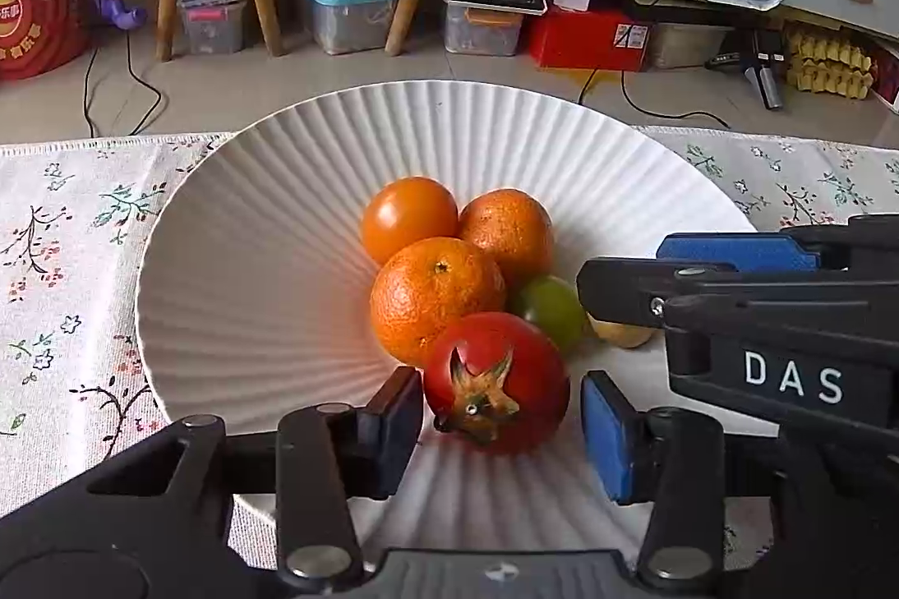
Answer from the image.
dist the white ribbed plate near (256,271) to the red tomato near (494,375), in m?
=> around 0.095 m
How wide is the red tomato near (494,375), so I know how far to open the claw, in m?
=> around 0.037 m
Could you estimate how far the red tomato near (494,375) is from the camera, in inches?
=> around 5.6 in
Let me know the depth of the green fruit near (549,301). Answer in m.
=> around 0.195 m
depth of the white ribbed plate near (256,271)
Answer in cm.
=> around 19.1 cm
